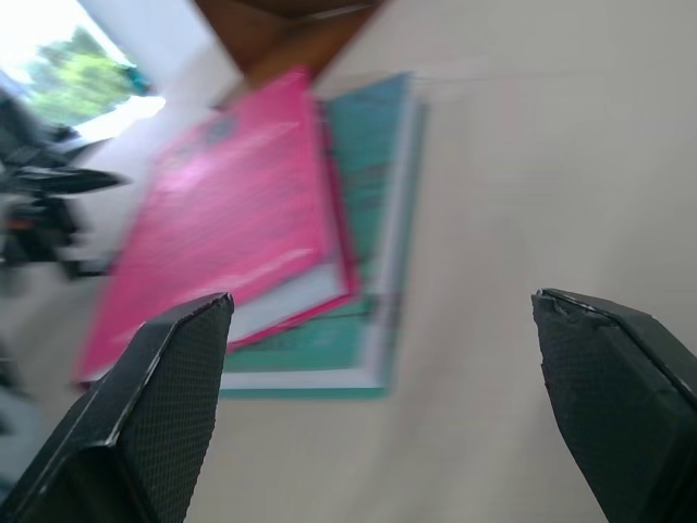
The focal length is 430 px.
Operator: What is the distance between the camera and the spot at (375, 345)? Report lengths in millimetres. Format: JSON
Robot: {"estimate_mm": 199}
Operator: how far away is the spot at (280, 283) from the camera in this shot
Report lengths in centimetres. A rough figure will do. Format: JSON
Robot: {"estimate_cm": 20}
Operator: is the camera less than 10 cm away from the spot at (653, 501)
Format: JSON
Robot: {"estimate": true}
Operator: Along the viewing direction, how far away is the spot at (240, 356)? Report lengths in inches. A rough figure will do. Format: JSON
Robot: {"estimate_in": 9}
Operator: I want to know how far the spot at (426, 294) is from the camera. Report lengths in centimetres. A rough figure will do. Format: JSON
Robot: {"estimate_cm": 22}
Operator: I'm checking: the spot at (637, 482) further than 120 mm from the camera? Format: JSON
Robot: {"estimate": false}
